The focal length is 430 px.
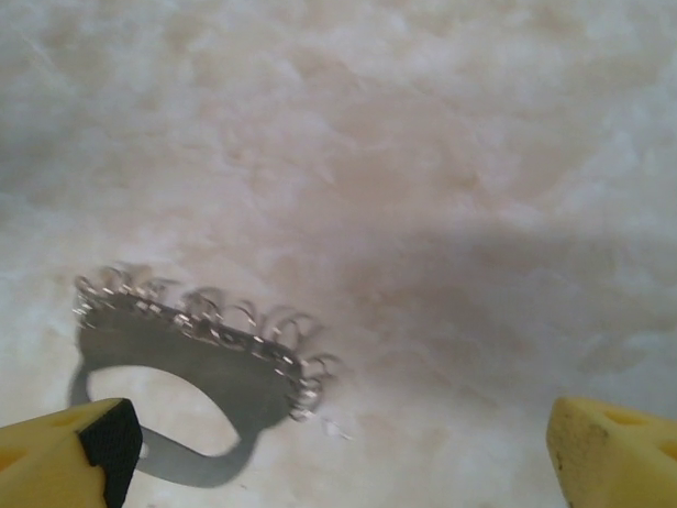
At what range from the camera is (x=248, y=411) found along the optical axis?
0.225 metres

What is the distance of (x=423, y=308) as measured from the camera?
0.743 ft

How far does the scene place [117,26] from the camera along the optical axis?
0.380 m

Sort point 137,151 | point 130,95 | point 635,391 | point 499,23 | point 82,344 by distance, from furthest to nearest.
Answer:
point 130,95, point 137,151, point 499,23, point 82,344, point 635,391

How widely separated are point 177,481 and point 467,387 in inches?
6.08

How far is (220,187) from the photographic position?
287 millimetres

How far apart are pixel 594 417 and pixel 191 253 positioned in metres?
0.241

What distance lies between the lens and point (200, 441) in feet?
0.739

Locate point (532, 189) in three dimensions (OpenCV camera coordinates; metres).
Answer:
(0.107, -0.036, 0.238)

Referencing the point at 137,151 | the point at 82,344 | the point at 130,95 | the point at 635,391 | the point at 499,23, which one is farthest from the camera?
the point at 130,95

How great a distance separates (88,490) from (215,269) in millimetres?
191

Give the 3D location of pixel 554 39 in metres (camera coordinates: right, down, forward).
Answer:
(0.138, -0.137, 0.273)

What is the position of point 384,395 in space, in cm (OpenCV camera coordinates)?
(2.3, 7.0, 21.4)

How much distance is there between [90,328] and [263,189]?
0.450 ft

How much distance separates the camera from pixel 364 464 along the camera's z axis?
20.4 centimetres

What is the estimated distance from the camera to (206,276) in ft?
0.863

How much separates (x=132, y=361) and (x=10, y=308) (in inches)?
4.27

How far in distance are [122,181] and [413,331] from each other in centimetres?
23.0

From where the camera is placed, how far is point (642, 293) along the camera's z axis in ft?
0.675

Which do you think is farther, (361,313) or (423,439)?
(361,313)

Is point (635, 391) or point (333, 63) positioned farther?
point (333, 63)

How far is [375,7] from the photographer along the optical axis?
0.319m

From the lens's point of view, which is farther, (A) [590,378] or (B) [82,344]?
(B) [82,344]
